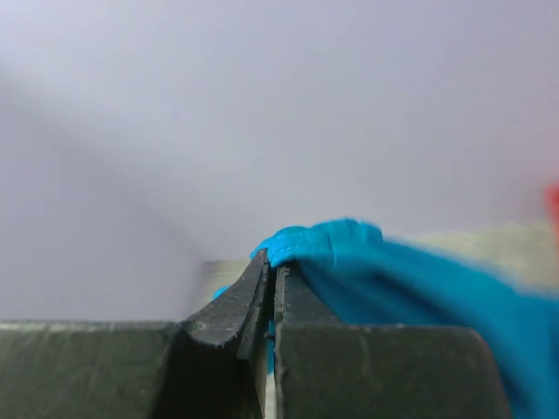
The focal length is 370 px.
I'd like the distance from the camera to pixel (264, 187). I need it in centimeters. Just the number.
79.6
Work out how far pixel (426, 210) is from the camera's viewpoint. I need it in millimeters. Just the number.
710
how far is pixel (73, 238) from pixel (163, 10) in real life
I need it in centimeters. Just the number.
53.3
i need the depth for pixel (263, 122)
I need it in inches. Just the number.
25.8
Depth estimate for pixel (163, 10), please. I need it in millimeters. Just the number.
541
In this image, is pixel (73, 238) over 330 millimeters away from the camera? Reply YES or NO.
YES
